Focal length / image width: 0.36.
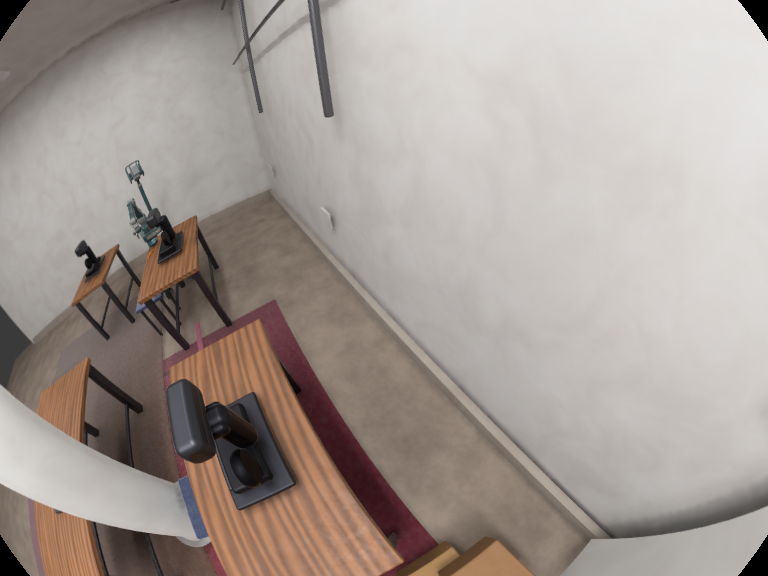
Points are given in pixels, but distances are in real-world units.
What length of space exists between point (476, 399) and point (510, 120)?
5.078ft

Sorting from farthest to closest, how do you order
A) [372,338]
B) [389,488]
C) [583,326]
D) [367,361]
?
1. [372,338]
2. [367,361]
3. [389,488]
4. [583,326]

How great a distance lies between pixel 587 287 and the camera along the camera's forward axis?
66.8 cm

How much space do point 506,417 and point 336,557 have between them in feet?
3.83

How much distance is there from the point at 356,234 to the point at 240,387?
1.35 metres

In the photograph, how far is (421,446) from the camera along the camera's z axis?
5.072 ft

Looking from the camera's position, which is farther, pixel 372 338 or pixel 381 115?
pixel 372 338

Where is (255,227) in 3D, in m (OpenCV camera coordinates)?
(-1.907, -0.898, 3.714)

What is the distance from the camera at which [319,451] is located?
90.5cm

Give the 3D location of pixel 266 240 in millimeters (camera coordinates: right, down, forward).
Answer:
(-1569, -634, 3410)

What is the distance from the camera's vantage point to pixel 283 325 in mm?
2343

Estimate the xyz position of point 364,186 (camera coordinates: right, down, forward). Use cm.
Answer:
(-11.7, -61.1, 157.8)

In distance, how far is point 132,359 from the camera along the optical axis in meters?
2.07

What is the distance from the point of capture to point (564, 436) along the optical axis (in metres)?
0.97

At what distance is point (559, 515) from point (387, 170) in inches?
90.23

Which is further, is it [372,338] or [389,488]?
[372,338]

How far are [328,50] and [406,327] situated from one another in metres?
1.94

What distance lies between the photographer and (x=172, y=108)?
263.2 cm

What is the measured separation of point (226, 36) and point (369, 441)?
211.22 inches

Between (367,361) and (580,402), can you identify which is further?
(367,361)

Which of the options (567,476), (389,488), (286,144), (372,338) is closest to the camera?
(567,476)

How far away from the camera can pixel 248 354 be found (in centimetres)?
124.7

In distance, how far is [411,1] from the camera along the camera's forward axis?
590 mm
